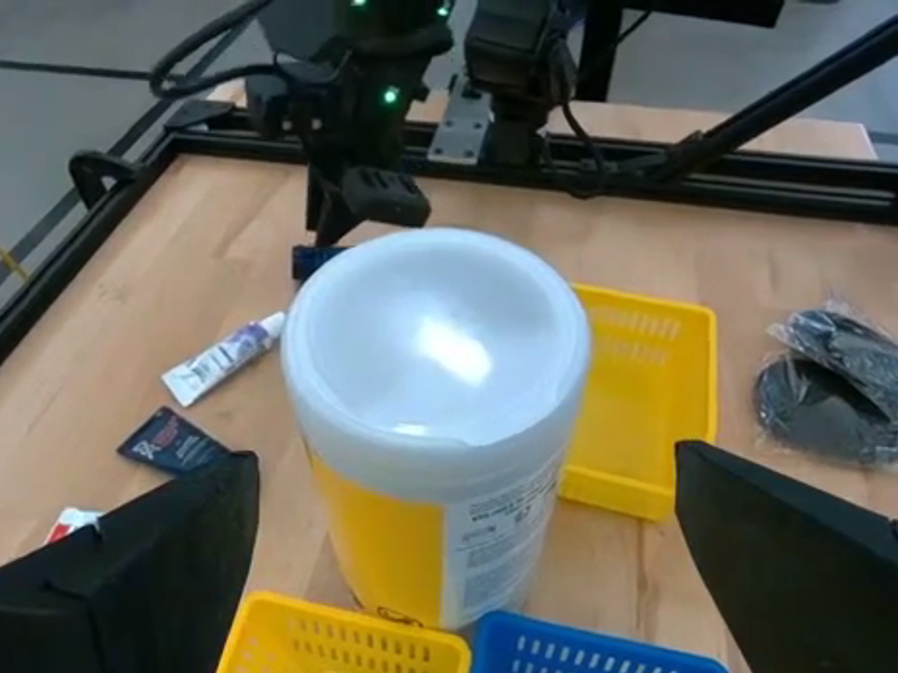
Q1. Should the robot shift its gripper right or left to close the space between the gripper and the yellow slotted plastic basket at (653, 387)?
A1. right

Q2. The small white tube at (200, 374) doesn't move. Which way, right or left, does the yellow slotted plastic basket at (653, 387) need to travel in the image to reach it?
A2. left

